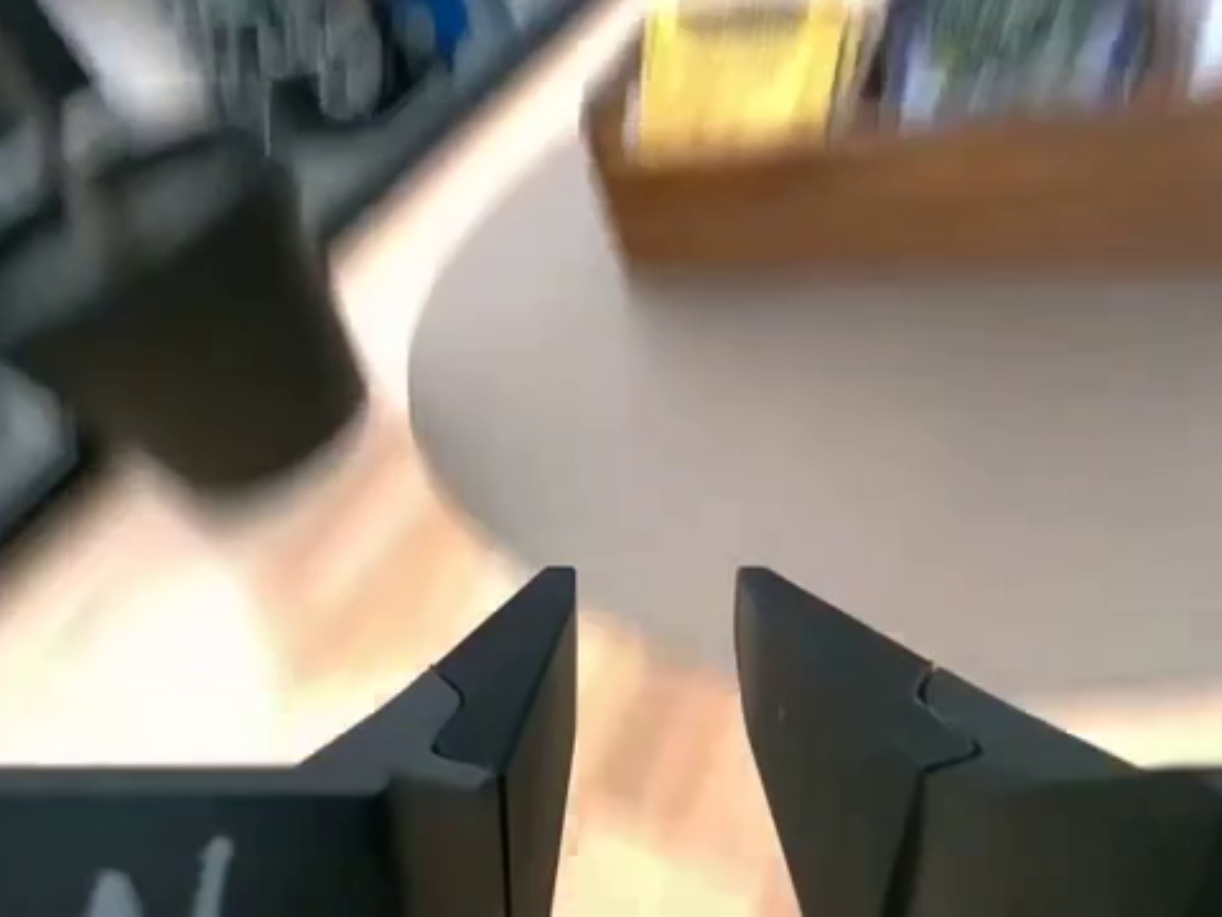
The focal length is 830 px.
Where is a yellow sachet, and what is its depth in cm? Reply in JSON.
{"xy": [739, 62], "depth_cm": 26.5}
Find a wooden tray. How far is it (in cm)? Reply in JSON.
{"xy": [1174, 182], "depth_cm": 20.9}
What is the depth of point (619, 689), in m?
0.19
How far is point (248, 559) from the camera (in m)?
0.27
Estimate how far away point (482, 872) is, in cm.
5.4
